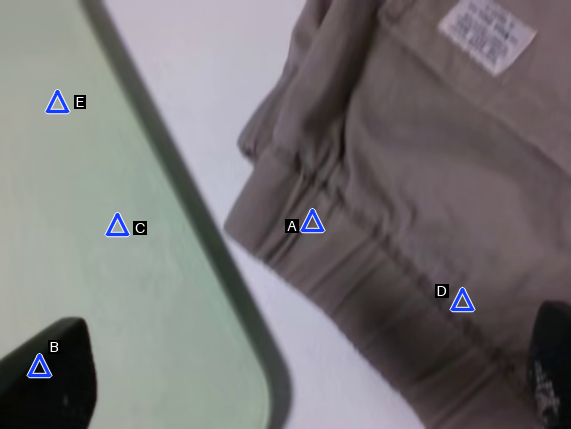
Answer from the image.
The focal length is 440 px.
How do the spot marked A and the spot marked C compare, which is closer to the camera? The spot marked A
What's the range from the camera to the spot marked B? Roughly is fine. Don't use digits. Eight centimetres
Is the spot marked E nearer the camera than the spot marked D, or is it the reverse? The spot marked D
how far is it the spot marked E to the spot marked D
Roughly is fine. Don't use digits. Twenty-three centimetres
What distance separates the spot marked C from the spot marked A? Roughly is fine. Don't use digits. Ten centimetres
